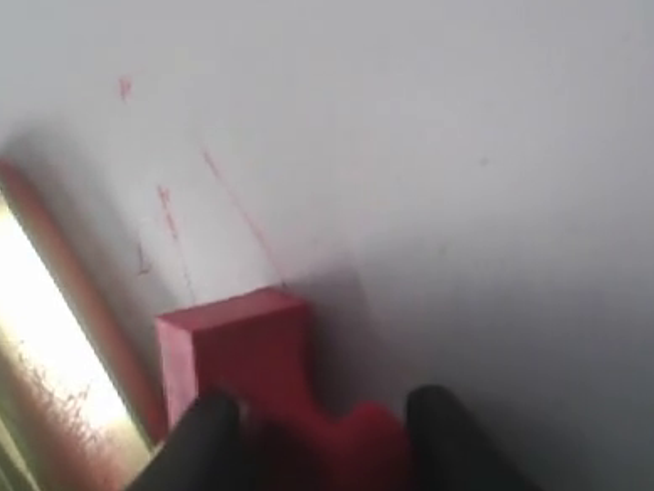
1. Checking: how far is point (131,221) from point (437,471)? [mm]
101
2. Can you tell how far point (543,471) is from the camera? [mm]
122
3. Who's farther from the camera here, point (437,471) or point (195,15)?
point (195,15)
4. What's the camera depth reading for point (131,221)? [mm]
173
